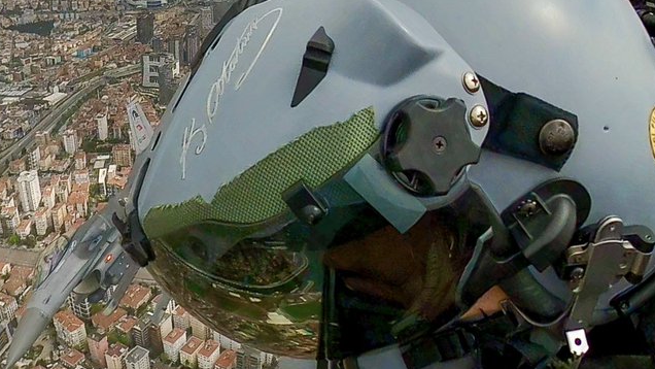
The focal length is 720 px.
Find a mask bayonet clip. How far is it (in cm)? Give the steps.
Pixel: (600, 274)
Opposite edges: (569, 349), (622, 221)
Size in pixels = √((622 − 569)² + (349 − 221)²) = 139 px
Actual size ≈ 8.1 cm
Distance = focal length × actual size / size in pixels = 720 × 8.1 / 139 = 42.0 cm
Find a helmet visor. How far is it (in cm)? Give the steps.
Pixel: (317, 276)
Opposite edges: (159, 278), (463, 269)
Size in pixels = √((463 − 159)² + (278 − 269)²) = 304 px
Actual size ≈ 18.4 cm
Distance = focal length × actual size / size in pixels = 720 × 18.4 / 304 = 43.6 cm
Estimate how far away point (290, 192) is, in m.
0.390
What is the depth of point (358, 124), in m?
0.385
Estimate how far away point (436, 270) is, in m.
0.423
